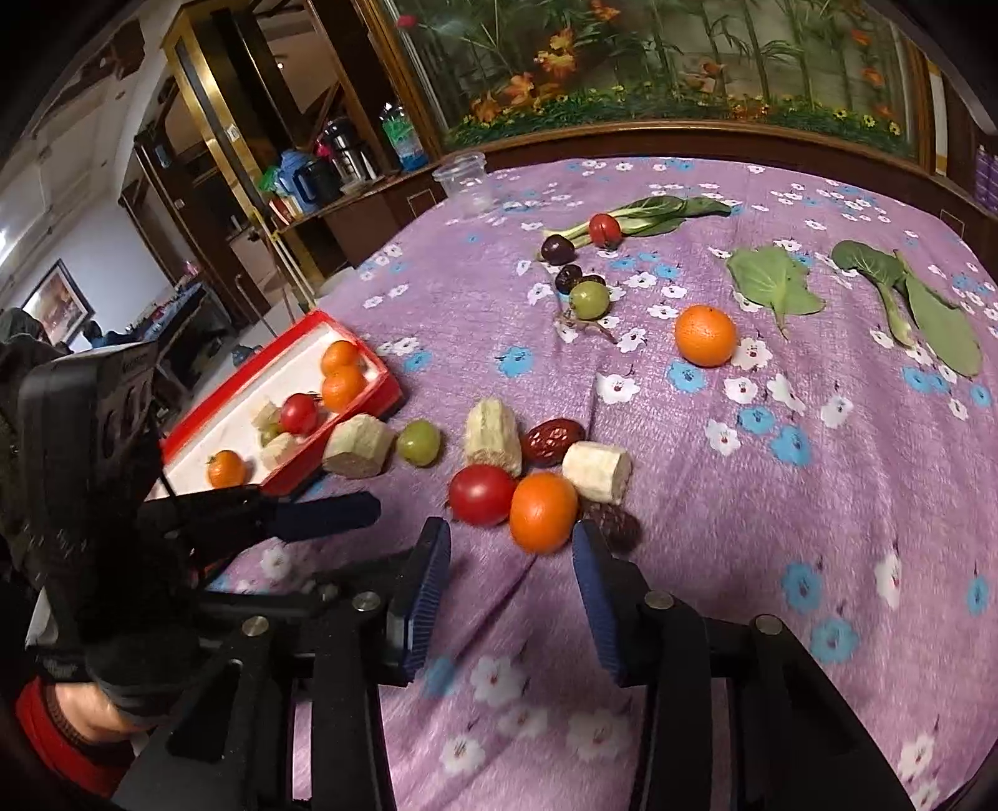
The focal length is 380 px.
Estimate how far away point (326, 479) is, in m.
0.23
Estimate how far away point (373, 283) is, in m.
0.43
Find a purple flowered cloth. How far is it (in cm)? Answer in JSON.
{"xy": [812, 480], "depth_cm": 13.7}
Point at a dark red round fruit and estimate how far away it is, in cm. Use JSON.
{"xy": [299, 412], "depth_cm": 24.9}
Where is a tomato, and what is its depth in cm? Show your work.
Position in the image: (479, 494)
Endpoints: (472, 524), (488, 464)
Span in pixels = sqrt((488 - 472)^2 + (524 - 464)^2) = 62 px
Physical span: about 2.7 cm
Distance from the camera = focal length * physical span / span in pixels = 380 * 2.7 / 62 = 16.5 cm
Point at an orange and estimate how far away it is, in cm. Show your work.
Position in the image: (546, 502)
Endpoints: (533, 552), (552, 472)
Span in pixels = sqrt((552 - 533)^2 + (552 - 472)^2) = 82 px
Physical span: about 3.3 cm
Distance from the camera = focal length * physical span / span in pixels = 380 * 3.3 / 82 = 15.3 cm
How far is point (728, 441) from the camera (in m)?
0.17
